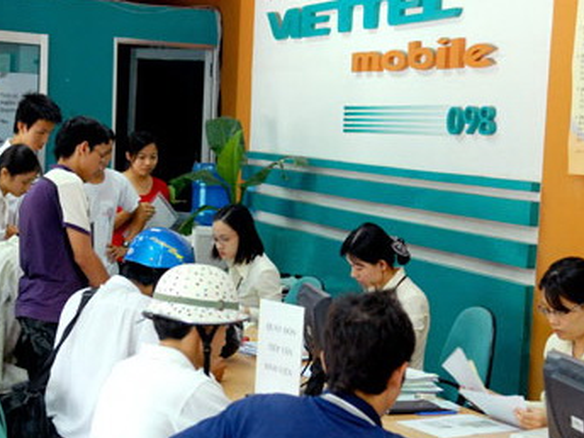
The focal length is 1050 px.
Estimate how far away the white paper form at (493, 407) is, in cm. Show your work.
Opposite edges: (459, 389), (516, 410)
Real size ≈ 19.0 cm
Size in the image = sqrt((516 - 459)^2 + (410 - 389)^2) = 61 px
Depth = focal length * real size / size in the image = 1050 * 19.0 / 61 = 327.0 cm
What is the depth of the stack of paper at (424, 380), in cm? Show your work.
Opposite edges: (402, 387), (442, 389)
Real size ≈ 14.2 cm
Size in the image = sqrt((442 - 402)^2 + (389 - 387)^2) = 40 px
Depth = focal length * real size / size in the image = 1050 * 14.2 / 40 = 372.8 cm
